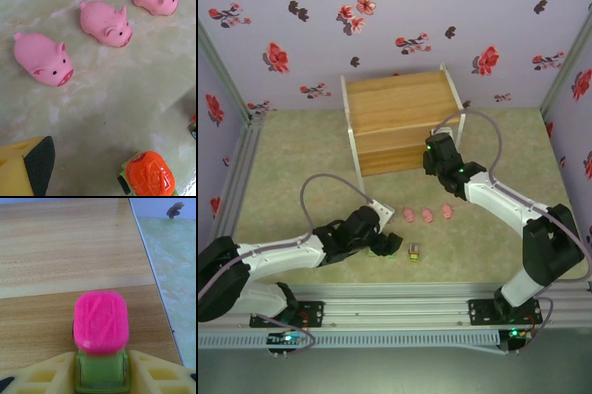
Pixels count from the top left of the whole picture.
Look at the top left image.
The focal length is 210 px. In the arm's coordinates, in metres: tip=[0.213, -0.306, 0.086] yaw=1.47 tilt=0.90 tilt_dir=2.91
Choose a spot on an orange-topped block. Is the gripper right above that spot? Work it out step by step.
Orange-topped block: pixel (148, 186)
Spot straight below the gripper: (114, 141)
Gap right in the image: about 0.019 m
Gap up in the image: about -0.027 m
Image right, in the arm's axes = (cos(yaw), sin(yaw)) = (cos(1.47), sin(1.47)) = (0.101, 0.995)
Image up, in the arm's axes = (-sin(yaw), cos(yaw)) = (-0.995, 0.101)
Move = gap right * image right + gap up * image up = 0.019 * (0.101, 0.995) + (-0.027) * (-0.995, 0.101) = (0.029, 0.016) m
Goal = tip + move = (0.213, -0.306) + (0.029, 0.016) = (0.242, -0.290) m
Distance to move = sqrt(0.029^2 + 0.016^2) = 0.033 m
Lined up (within 0.02 m)? 0.033 >= 0.02, so no
